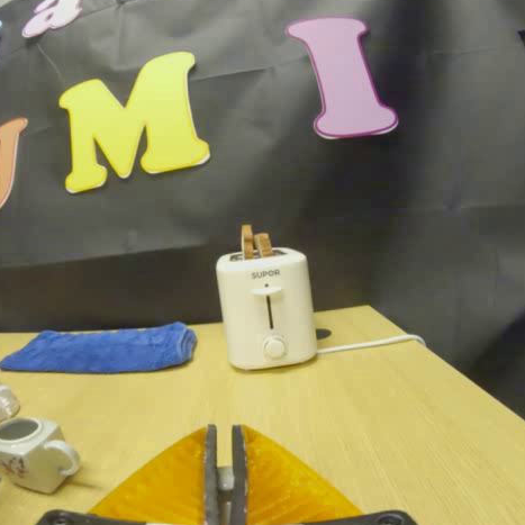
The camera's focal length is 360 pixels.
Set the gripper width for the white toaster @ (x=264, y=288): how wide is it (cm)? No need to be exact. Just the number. 12
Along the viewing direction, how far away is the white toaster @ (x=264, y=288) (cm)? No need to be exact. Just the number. 45
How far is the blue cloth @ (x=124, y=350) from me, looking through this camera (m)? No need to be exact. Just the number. 0.57
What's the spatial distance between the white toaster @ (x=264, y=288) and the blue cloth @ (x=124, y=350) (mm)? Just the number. 283
